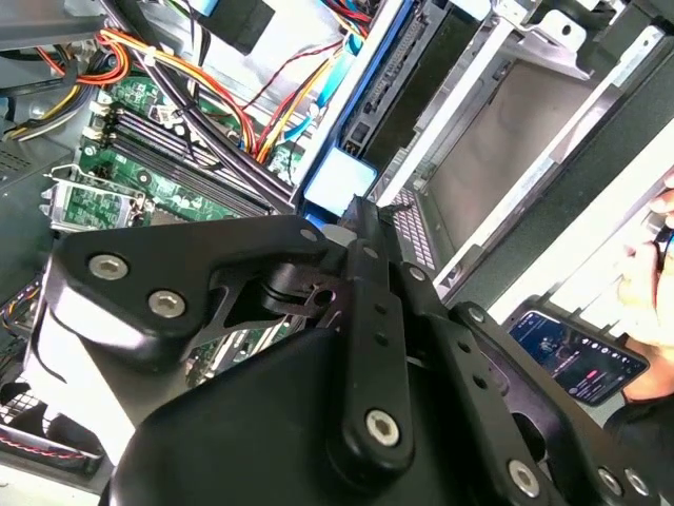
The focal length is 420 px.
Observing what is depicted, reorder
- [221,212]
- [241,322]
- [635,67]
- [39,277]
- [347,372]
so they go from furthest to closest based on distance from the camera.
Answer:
1. [39,277]
2. [221,212]
3. [635,67]
4. [241,322]
5. [347,372]

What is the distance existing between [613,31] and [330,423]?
153 millimetres

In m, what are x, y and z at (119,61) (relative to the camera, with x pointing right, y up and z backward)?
(-0.134, 0.117, -0.256)

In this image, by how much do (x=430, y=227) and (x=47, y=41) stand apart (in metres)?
0.243

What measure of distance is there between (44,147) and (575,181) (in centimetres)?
36.1

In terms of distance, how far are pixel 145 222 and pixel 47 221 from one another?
0.079 m

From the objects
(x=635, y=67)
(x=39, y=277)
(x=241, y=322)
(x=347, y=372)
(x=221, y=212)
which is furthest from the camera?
(x=39, y=277)

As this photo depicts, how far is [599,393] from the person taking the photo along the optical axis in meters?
0.440

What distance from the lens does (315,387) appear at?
7.3 cm

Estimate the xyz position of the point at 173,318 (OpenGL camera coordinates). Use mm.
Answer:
(-27, -11, -69)

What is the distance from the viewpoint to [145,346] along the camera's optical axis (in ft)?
0.218

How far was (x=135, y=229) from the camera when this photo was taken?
83 mm

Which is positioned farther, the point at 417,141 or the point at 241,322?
the point at 417,141

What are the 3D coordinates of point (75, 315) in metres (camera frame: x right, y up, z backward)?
(-0.043, -0.011, -0.068)

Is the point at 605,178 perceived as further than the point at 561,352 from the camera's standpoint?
No

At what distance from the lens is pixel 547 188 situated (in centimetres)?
16.0

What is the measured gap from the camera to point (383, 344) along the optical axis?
0.269ft

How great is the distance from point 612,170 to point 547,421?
106mm

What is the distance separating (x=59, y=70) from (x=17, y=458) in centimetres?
25.4

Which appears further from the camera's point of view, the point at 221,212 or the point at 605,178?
the point at 221,212

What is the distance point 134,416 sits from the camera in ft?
0.208

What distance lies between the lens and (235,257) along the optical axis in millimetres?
91

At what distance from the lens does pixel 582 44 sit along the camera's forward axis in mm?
146
